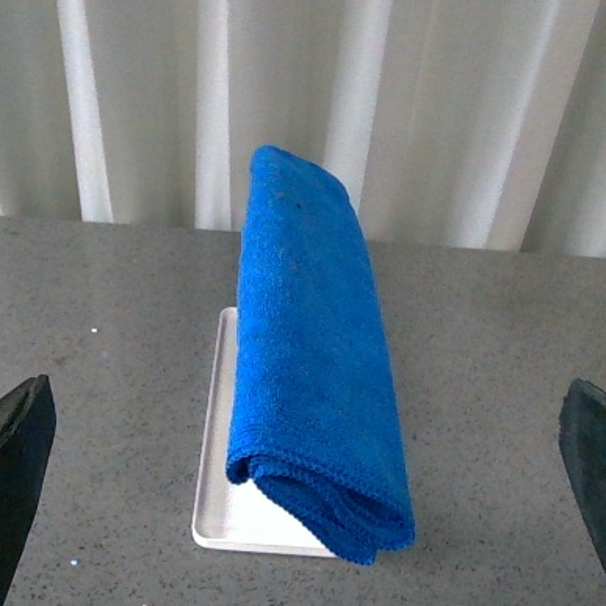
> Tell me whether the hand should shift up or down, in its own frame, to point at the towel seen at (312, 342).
down
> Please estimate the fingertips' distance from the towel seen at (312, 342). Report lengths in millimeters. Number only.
240
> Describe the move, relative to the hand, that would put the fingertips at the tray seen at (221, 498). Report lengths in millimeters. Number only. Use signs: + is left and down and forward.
[23, 266, 205]
